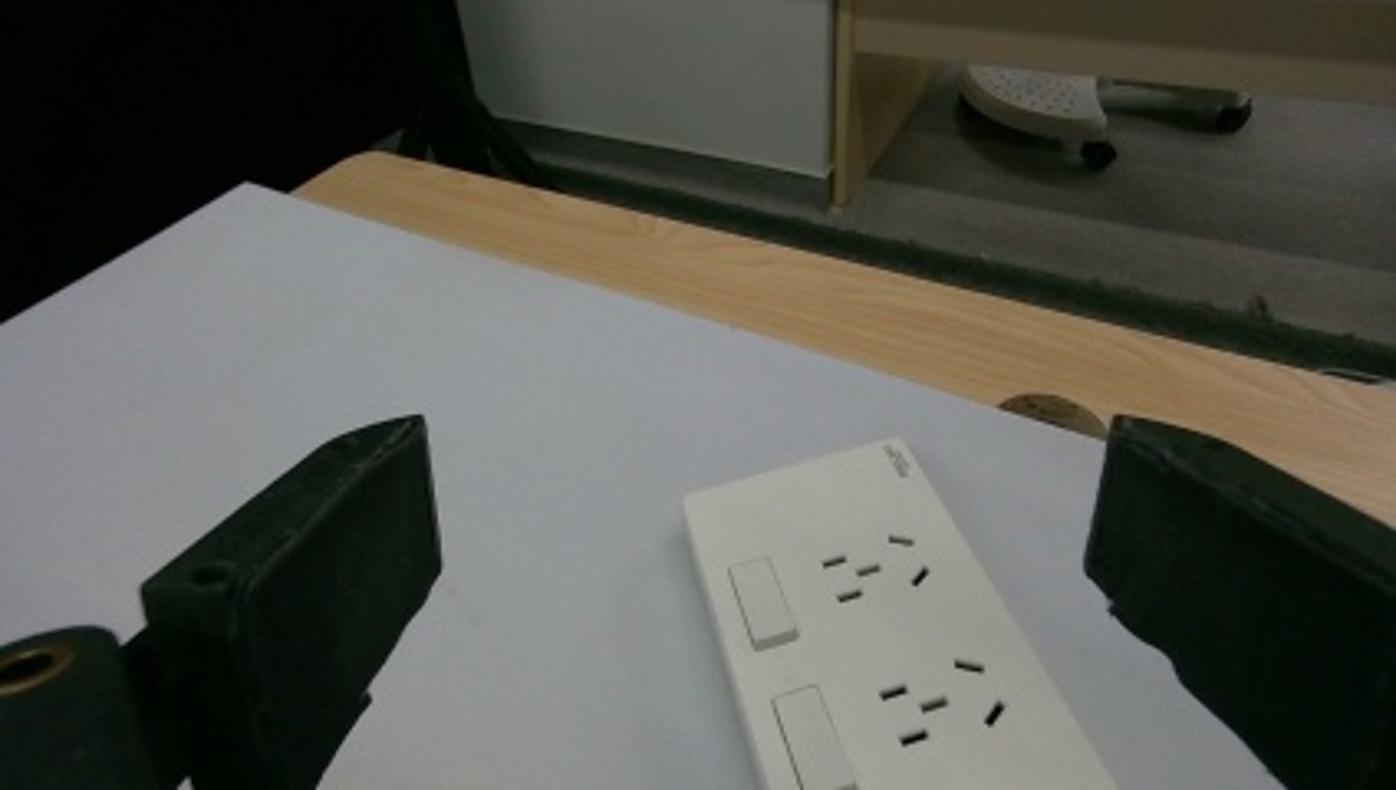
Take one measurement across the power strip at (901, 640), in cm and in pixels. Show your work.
True span ≈ 8.4 cm
Opposite edges: (734, 691), (1005, 610)
Span in the image = √((1005 - 734)² + (691 - 610)²) = 283 px
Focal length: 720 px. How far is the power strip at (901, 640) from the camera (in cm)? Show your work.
Distance from the camera = focal length × true span / span in the image = 720 × 8.4 / 283 = 21.4 cm
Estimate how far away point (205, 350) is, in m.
0.385
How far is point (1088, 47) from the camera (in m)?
1.112
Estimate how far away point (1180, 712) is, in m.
0.210
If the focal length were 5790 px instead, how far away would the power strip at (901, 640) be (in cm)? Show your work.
Distance from the camera = focal length × true span / span in the image = 5790 × 8.4 / 283 = 171.9 cm
